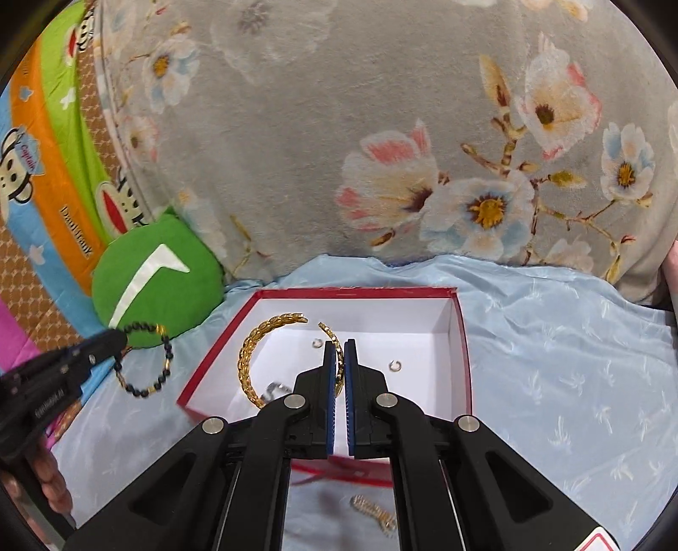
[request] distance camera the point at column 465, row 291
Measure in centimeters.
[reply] Seen from the camera, the point at column 465, row 291 lies at a depth of 40.9 cm.
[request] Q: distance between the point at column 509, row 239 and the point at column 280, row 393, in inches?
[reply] The distance of the point at column 509, row 239 from the point at column 280, row 393 is about 18.5 in.
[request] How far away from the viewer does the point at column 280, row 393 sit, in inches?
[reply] Measured from the camera, the point at column 280, row 393 is 14.0 in away.
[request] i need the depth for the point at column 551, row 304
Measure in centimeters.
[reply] Measured from the camera, the point at column 551, row 304 is 33.8 cm away.
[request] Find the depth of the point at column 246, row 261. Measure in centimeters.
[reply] The distance between the lens and the point at column 246, row 261 is 58.6 cm.
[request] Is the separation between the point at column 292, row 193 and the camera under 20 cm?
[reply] No
